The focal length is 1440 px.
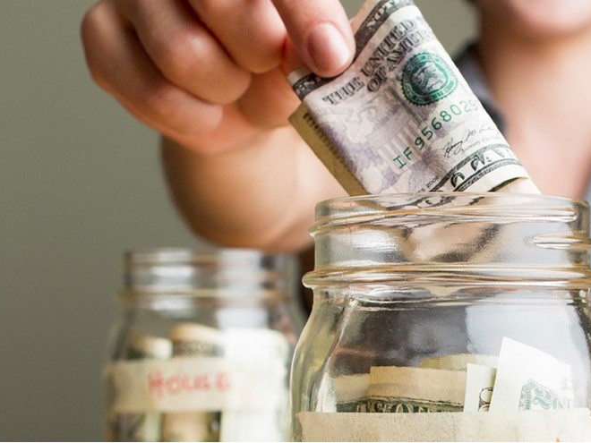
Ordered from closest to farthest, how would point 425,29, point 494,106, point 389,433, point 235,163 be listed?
point 389,433 → point 425,29 → point 235,163 → point 494,106

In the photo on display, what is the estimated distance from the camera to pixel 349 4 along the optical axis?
2081 mm

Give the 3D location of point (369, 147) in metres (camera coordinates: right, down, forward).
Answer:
(0.03, -0.03, 0.51)

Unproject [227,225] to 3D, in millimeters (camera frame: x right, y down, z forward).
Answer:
(-50, 3, 1070)

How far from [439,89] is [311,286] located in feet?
0.29

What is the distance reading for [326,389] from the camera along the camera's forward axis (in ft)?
1.42

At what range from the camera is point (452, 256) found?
42 cm

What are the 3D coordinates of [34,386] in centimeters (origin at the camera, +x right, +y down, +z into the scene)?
(-41, 26, 228)

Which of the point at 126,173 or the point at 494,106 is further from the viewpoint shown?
the point at 126,173

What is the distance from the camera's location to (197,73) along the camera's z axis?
630mm

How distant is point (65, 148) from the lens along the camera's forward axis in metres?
2.26

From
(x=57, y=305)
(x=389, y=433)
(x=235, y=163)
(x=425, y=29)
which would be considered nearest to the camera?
(x=389, y=433)

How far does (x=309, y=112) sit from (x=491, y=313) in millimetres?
147

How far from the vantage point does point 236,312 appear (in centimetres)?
72

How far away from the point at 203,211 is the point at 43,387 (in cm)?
131

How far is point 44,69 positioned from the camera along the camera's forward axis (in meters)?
2.24

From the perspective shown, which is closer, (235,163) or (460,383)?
(460,383)

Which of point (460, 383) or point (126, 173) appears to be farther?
point (126, 173)

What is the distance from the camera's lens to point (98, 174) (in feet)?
7.47

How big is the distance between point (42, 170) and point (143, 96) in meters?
1.61

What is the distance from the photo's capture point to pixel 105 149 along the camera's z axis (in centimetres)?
227

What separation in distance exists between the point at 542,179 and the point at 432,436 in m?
1.28

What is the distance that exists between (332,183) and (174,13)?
2.10 feet
